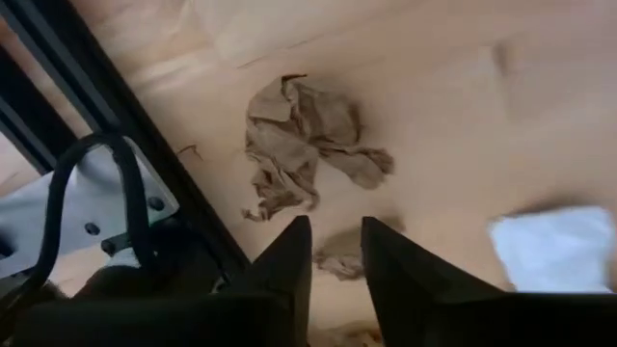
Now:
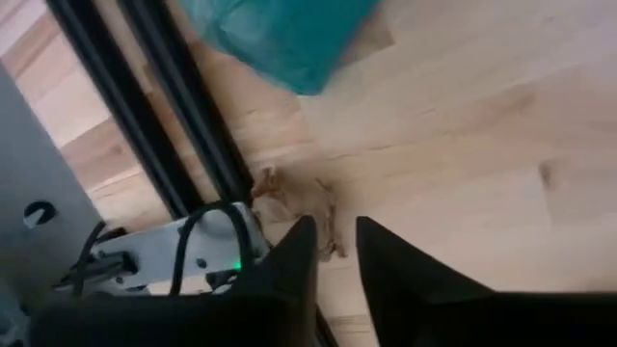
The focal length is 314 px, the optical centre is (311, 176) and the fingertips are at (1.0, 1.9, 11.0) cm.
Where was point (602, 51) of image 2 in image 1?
out of view
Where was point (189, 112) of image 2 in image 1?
[26, 17]
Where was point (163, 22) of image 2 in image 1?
out of view
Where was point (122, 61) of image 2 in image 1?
out of view
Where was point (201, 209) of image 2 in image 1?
[72, 148]
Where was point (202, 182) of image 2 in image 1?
[76, 121]
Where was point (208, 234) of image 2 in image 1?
[96, 184]
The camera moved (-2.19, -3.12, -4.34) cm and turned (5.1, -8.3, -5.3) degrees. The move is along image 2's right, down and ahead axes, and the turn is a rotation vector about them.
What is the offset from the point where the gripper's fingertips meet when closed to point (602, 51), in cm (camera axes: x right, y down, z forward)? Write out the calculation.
Same point in image 1: out of view, so can't triangulate
Depth by eye ≈ 14.5 cm
Right of the camera ≈ 13.6 cm
Down from the camera ≈ -5.9 cm
Offset = (right, down, depth) - fingertips = (13.6, -5.9, 14.5) - (1.0, 1.9, 11.0) = (12.6, -7.8, 3.5) cm
Between the fingers? no
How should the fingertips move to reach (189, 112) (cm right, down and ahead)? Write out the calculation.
Same point in image 1: (26, 17)
Lens distortion: small
Corrected for the turn = (26, 17) rotated by (-5.1, 8.3, 5.3) degrees = (120, 45)
Shift in x = 120 - 189 = -69 px
Pixels from centre = 120 - 311 = -191 px
Depth = (focal length · move right - pixels from centre · move ahead) / shift = (314 · (-2.19) - (-191) · (-4.34)) / (-69) = (-687.66 - 828.94) / (-69) = -1516.6 / (-69) = 22.0 cm
Right of the camera = (x - centre x) · depth / focal length = (189 - 311) · 22.0 / 314 = -8.5 cm
Down from the camera = (y - centre y) · depth / focal length = (112 - 176) · 22.0 / 314 = -4.5 cm
Offset = (right, down, depth) - fingertips = (-8.5, -4.5, 22.0) - (1.0, 1.9, 11.0) = (-9.5, -6.4, 11.0) cm
Between the fingers? no
